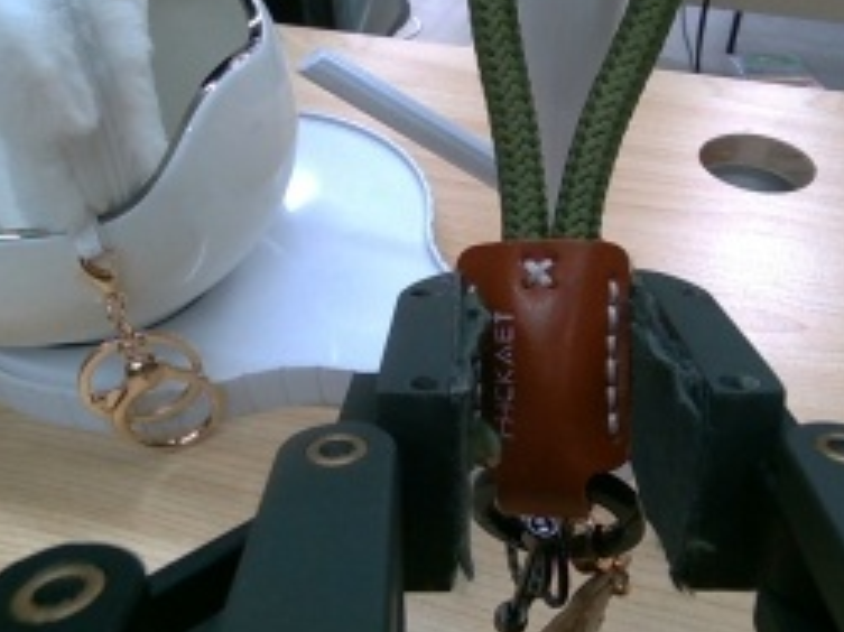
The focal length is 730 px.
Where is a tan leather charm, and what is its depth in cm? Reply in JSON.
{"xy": [553, 284], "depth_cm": 9.4}
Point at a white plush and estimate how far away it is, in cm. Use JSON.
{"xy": [8, 52], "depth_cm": 12.6}
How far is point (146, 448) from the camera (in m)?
0.204
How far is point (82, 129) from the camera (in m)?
0.137
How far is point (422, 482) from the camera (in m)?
0.076
